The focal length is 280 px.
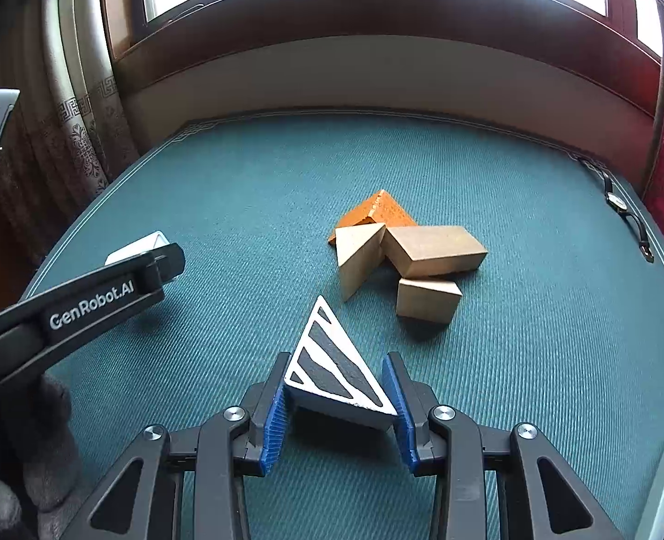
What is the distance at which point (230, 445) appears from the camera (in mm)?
61

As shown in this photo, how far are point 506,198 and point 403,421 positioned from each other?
0.217 metres

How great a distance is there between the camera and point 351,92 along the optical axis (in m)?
0.374

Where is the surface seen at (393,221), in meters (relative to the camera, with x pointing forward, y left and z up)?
(0.165, -0.036, 0.029)

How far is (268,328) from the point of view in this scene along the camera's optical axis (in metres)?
0.147

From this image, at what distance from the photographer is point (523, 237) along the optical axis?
0.175 meters

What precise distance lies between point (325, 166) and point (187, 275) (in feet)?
0.519

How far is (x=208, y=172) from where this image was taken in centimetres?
28.5

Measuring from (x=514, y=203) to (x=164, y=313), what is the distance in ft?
0.923

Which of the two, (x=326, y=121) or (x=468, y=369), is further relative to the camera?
(x=326, y=121)

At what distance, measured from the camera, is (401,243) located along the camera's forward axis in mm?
138

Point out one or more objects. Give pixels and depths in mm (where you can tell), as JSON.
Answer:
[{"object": "black-and-white striped wedge", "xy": [336, 367], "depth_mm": 99}, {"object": "orange block", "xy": [377, 213], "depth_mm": 164}, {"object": "wristwatch", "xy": [626, 213]}]

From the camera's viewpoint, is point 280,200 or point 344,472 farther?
point 280,200

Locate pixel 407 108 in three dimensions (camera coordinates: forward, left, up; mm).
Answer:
(369, -111, 245)

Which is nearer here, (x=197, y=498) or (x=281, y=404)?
(x=197, y=498)

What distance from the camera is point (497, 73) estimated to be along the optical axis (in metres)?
0.282

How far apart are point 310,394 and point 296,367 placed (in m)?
0.012

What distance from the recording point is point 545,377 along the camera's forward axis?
10.8 cm
